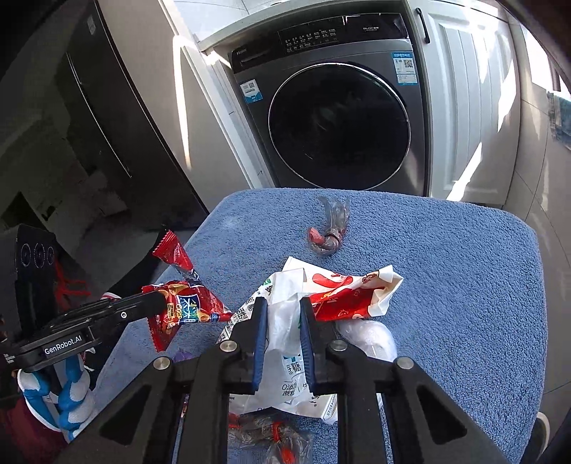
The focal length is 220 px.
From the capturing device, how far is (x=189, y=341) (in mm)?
251

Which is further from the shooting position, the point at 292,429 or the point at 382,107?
the point at 382,107

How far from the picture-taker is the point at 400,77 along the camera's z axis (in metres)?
0.420

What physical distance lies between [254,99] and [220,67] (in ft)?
0.662

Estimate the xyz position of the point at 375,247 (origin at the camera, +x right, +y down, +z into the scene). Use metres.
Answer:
(0.114, -0.001, 0.251)

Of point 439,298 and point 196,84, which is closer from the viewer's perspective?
point 439,298

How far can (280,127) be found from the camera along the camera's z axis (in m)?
0.676

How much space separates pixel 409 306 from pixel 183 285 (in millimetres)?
217

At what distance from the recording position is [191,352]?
9.35 inches

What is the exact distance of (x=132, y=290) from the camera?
0.983 metres

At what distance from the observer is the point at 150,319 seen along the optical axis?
15.2 centimetres

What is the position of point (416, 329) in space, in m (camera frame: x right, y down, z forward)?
(0.129, 0.077, 0.171)

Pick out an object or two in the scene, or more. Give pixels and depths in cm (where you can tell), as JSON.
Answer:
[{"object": "small twisted clear wrapper", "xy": [329, 228]}, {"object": "white plastic bag", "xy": [281, 336], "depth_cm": 11.2}, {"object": "white cabinet", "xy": [468, 106]}, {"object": "front-loading washing machine", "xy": [339, 129], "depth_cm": 61.2}]

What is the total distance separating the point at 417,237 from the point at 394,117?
0.496 metres

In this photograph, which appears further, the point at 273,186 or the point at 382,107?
the point at 273,186

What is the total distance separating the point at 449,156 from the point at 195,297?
2.815ft

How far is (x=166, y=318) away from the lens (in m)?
0.157

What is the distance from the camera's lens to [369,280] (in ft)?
0.603
